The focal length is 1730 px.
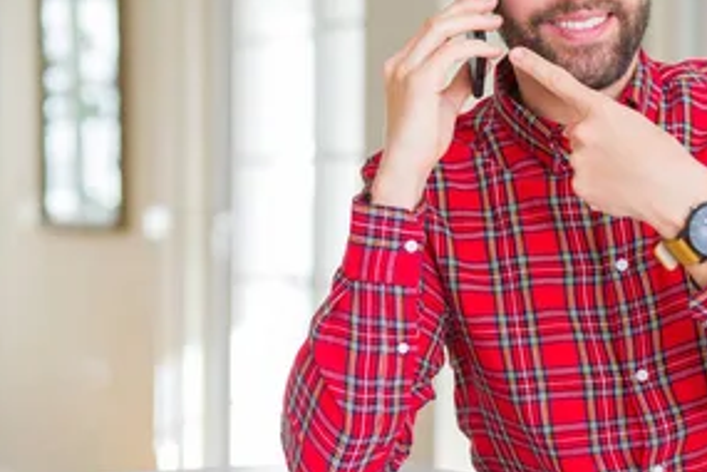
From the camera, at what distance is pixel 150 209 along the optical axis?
611 centimetres

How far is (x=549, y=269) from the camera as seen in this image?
1.67 m

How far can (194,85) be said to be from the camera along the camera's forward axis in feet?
19.1

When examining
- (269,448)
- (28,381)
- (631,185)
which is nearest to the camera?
(631,185)

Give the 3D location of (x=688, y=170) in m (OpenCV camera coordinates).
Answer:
(0.28, -0.06, 1.46)

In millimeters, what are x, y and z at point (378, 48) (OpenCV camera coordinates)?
(62, -469, 4326)

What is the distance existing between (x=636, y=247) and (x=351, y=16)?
3550mm

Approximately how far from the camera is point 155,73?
6078 mm

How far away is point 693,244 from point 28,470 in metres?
5.79

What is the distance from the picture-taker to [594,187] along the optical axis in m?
1.49

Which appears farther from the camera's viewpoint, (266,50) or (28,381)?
(28,381)

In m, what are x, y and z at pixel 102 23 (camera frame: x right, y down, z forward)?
(-0.92, -0.78, 6.34)

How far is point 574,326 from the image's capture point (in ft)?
5.37

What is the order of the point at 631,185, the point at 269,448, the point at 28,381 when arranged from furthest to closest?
1. the point at 28,381
2. the point at 269,448
3. the point at 631,185

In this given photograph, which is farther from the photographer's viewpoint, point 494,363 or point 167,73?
point 167,73

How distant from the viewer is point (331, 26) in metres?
5.21

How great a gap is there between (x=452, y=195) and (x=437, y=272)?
8 centimetres

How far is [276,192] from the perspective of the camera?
5578 mm

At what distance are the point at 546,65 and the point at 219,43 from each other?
4.32 metres

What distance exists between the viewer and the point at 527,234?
1.69 m

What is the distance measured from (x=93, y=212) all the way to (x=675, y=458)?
199 inches

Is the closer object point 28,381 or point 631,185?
point 631,185

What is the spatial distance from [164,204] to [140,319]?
45cm
